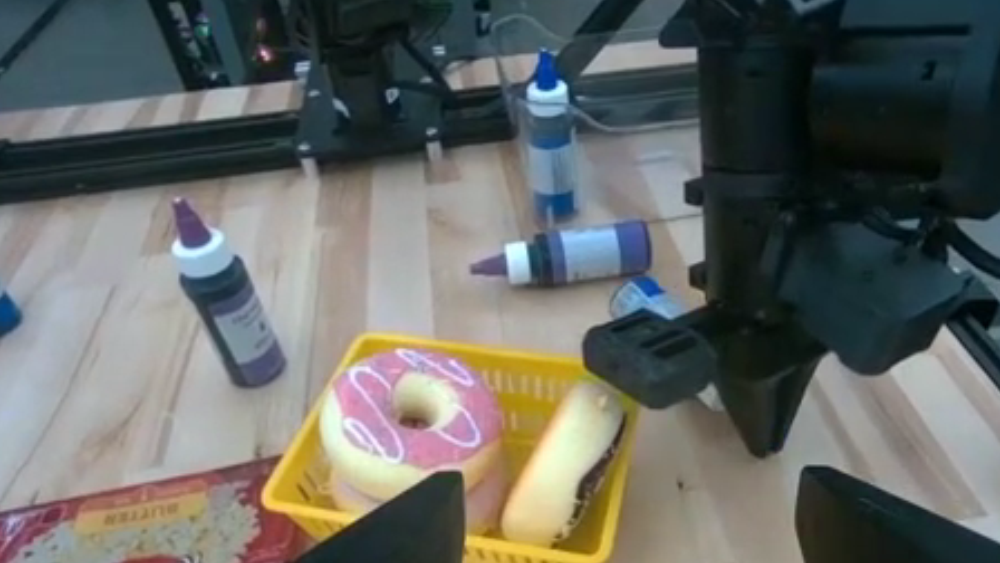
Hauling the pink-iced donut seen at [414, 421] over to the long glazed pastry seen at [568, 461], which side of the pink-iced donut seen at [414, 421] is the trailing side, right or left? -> left
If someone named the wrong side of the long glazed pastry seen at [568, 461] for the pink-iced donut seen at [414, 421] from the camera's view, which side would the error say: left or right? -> right
